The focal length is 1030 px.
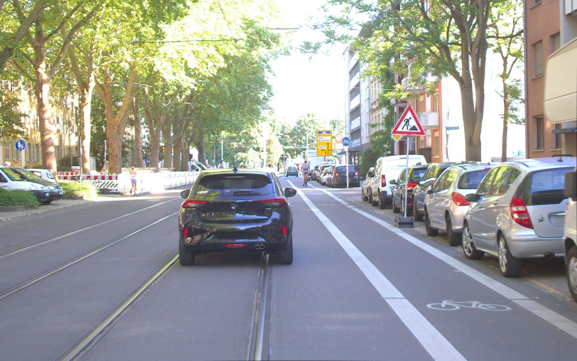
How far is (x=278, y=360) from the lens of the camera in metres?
7.98

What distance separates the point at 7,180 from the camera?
4030 centimetres

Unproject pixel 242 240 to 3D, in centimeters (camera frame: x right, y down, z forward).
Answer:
(-61, 88, 1445)

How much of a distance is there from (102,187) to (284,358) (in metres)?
44.1

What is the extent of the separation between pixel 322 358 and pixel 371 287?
185 inches

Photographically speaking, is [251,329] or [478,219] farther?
[478,219]

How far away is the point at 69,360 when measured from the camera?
8.09m

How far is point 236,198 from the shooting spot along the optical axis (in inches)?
572

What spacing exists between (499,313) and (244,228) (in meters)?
4.62

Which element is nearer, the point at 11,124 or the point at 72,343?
the point at 72,343

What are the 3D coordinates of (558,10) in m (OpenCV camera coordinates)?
(10.29, -6.23, 39.01)

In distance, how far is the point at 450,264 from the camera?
15.8 meters

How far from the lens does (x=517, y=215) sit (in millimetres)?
13736

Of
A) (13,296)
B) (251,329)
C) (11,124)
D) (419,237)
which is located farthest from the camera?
(11,124)

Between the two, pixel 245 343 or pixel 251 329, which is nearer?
pixel 245 343

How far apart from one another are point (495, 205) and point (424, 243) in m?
4.65

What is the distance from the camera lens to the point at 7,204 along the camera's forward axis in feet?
115

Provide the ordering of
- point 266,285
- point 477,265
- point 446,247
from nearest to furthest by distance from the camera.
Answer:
point 266,285
point 477,265
point 446,247

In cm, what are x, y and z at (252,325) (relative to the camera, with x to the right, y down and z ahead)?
(-32, 139, 968)

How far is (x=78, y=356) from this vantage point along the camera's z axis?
27.3ft

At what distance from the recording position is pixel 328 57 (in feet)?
125

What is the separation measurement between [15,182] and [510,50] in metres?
25.0

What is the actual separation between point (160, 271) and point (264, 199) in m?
1.82
